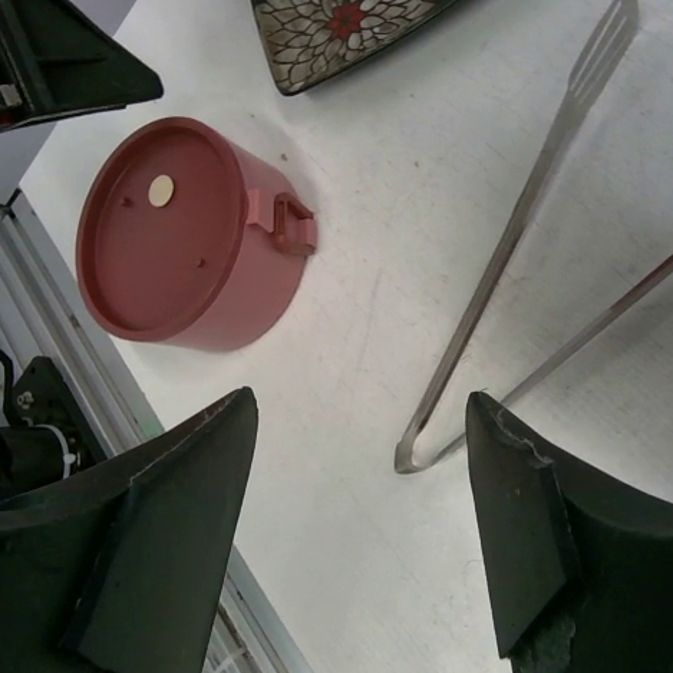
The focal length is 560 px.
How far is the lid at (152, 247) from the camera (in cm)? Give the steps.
True size ≈ 14.0 cm
Edges: (115, 333), (206, 127)
Size in pixels = √((206 − 115)² + (333 − 127)²) = 225 px
Distance from the camera = focal length × true size / size in pixels = 560 × 14.0 / 225 = 34.8 cm
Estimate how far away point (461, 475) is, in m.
0.316
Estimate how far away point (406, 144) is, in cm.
35.7
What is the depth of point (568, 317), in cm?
29.9
